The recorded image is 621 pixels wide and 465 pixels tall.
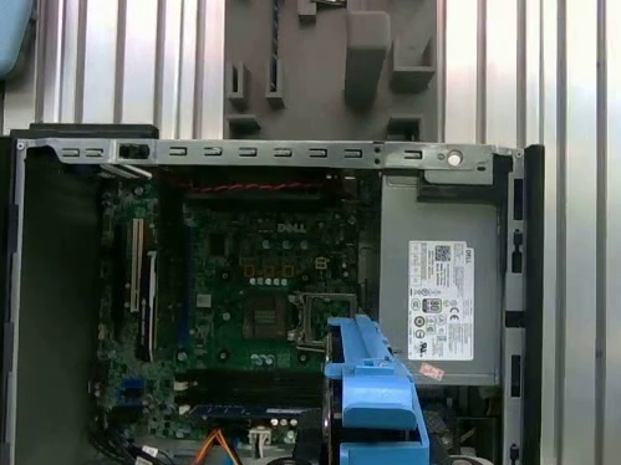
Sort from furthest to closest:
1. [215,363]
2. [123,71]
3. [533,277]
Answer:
1. [123,71]
2. [215,363]
3. [533,277]

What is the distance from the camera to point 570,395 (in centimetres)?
46.2

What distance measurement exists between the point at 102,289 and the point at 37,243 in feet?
0.430

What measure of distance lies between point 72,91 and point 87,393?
29.5 centimetres

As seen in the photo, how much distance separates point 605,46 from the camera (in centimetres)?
47.9

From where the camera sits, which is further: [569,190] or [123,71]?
[123,71]

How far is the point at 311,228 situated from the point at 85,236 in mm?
202

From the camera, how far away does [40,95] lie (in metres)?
0.509

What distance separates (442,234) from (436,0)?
0.932ft

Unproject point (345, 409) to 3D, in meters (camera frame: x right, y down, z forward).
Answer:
(0.009, 0.044, 0.120)

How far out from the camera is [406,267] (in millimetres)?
319

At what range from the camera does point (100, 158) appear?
1.042ft

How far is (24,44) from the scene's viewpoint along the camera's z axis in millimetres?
490

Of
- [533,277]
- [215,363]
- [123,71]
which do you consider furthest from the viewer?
[123,71]

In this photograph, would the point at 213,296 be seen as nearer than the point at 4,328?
No

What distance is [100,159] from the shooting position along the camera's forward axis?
1.042ft

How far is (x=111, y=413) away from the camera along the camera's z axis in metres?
0.457

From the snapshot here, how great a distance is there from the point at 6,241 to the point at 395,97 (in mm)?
346

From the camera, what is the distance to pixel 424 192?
0.317m

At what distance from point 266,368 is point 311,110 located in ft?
0.820

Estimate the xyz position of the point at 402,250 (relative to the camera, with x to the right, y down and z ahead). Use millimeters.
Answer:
(60, 12, 320)

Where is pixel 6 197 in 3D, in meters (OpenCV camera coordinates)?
(-0.193, -0.022, 0.321)

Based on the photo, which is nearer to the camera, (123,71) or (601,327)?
(601,327)
